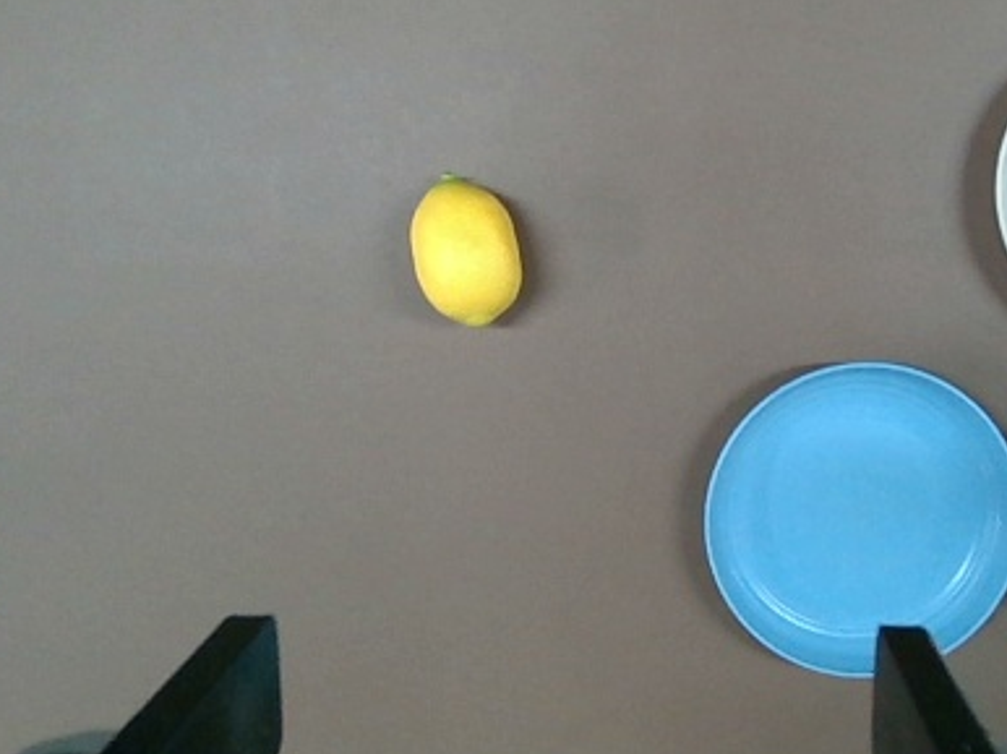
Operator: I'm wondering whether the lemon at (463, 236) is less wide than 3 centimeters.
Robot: No
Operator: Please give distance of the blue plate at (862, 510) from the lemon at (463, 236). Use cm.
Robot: Roughly 30.3 centimeters.
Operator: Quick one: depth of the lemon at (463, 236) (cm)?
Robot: Looks like 58.0 centimeters.
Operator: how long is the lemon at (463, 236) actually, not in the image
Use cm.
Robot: Best guess, 9.0 centimeters.
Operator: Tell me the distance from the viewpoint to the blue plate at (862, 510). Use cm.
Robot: Close to 64.3 centimeters.
